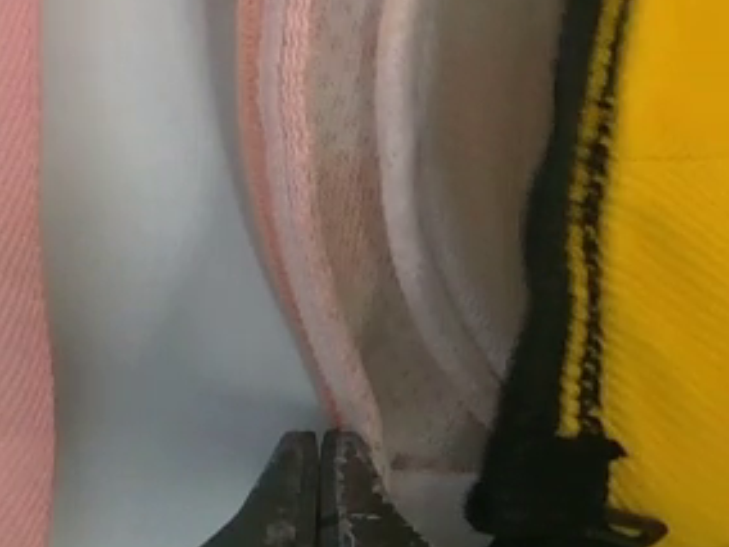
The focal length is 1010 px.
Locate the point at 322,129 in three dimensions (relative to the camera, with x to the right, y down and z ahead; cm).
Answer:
(-0.6, -2.0, 14.0)

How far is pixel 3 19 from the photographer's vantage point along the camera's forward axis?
127 mm

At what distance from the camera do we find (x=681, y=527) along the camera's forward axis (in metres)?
0.16

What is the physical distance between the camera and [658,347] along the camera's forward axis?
0.15m

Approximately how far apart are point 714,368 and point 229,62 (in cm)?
8.5

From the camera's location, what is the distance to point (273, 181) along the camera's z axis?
0.465 feet

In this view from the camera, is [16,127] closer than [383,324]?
Yes

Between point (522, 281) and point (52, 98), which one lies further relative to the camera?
point (522, 281)

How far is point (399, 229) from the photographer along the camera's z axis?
14.4cm

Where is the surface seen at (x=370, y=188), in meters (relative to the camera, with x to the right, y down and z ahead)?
(0.001, -0.012, 0.145)

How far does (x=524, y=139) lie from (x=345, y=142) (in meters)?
0.03

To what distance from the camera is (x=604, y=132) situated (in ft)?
0.49

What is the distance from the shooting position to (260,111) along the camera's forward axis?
0.14 metres

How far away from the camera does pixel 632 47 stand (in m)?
0.15

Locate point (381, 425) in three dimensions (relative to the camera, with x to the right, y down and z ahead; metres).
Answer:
(0.002, 0.023, 0.153)

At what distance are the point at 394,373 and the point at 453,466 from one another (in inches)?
0.75

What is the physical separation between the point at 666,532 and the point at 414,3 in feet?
0.29

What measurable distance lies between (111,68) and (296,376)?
0.05 meters

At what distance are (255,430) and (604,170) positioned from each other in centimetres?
6.5

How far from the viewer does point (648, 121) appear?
0.494ft

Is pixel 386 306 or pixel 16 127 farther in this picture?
pixel 386 306
